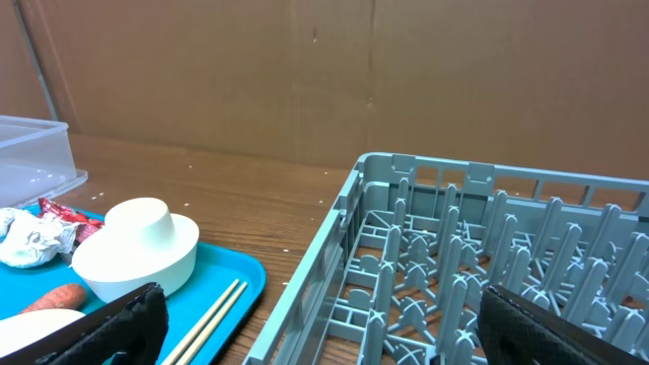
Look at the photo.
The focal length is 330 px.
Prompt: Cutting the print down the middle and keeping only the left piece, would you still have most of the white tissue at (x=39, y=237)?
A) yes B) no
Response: A

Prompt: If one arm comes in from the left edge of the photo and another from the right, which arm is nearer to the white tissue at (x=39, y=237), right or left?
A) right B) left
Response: B

